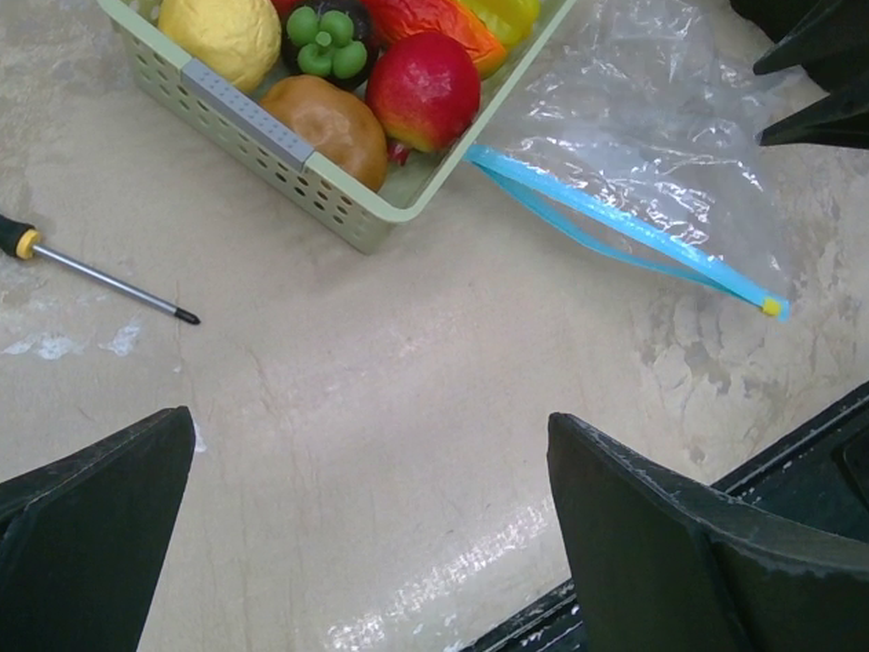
Q1. How far does the hand have to reach forward to get level with the dark fake fruit at pixel 327,46 in cm?
A1. roughly 27.8 cm

Q2. What forward advance puts the fingertips level with the red fruit at pixel 424,87 in cm?
A2. roughly 27.1 cm

Q3. Which way should the end effector shift to line up with the red fruit at pixel 424,87, left or right?
A3. right

Q4. Where does the dark fake fruit at pixel 327,46 sit laterally compared with the fingertips in cm?
A4. left: 3.5 cm

